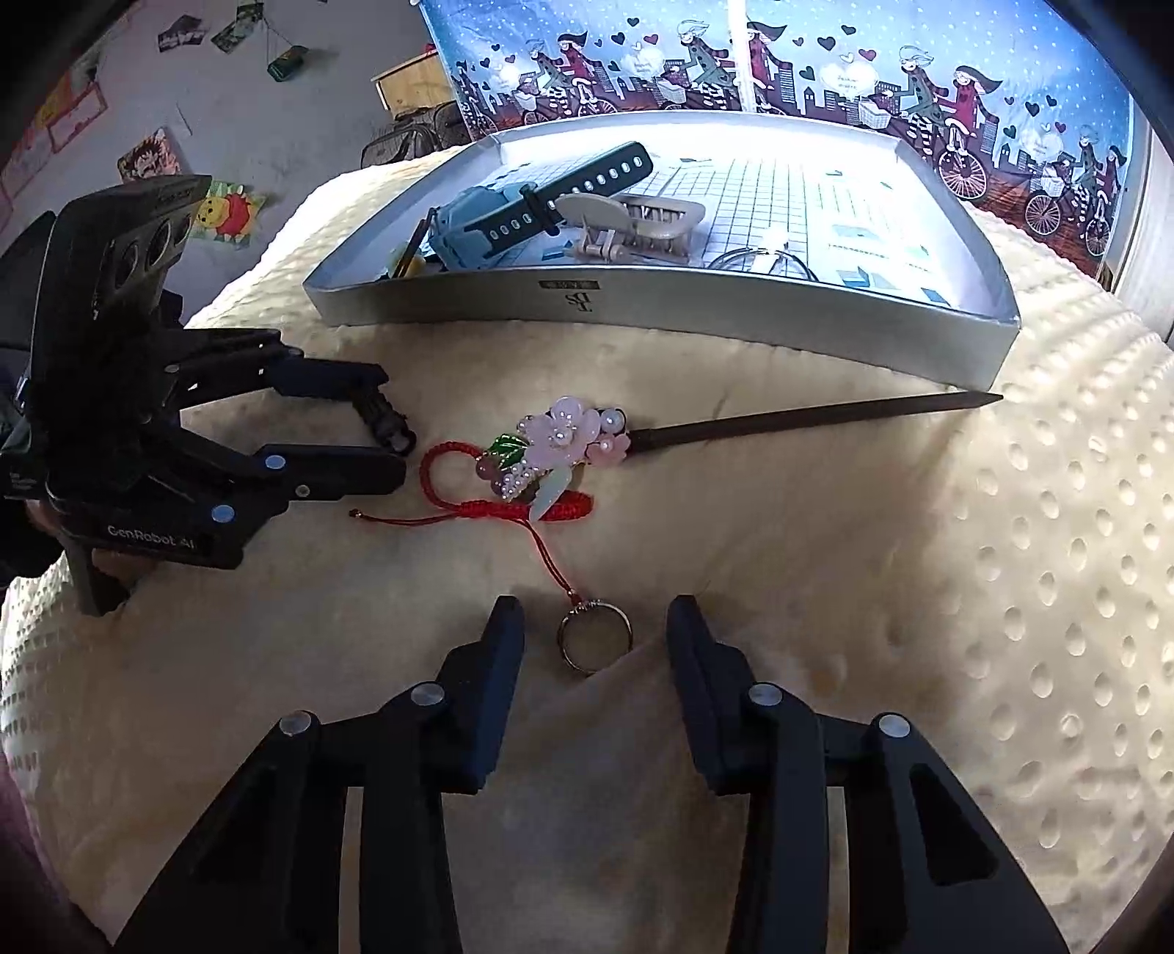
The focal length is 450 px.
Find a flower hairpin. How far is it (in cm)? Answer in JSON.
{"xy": [536, 459], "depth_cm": 13.7}
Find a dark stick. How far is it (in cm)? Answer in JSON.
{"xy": [650, 439], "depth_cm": 13.8}
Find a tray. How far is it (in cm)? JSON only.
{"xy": [853, 213], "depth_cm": 18.5}
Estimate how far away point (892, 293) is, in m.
0.149
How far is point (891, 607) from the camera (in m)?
0.097
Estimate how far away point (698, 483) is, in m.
0.129
